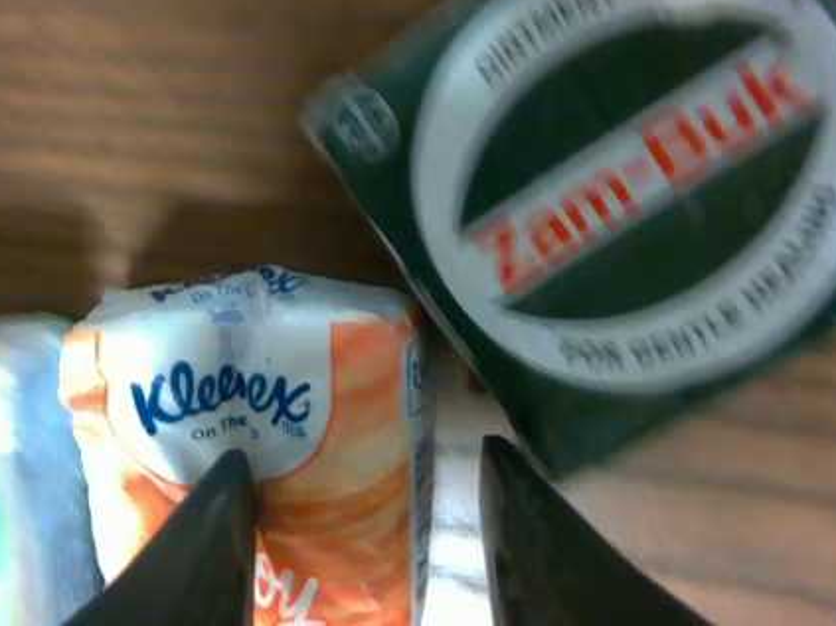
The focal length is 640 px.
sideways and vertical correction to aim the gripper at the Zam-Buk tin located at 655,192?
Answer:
38 millimetres to the right and 46 millimetres up, roughly.
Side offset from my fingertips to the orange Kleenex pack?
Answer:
14 millimetres to the left, roughly.
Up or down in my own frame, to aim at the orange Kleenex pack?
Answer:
Camera frame says up.
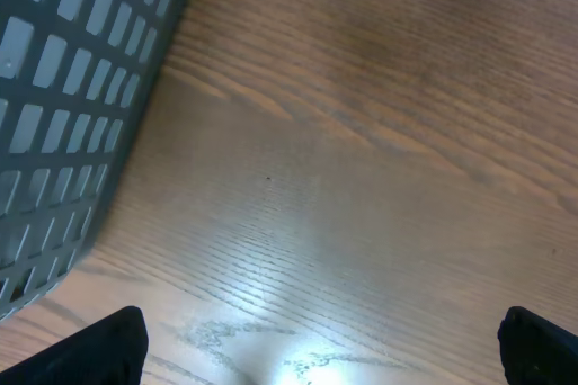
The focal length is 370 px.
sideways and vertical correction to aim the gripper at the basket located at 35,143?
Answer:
152 millimetres to the left and 14 millimetres up, roughly.
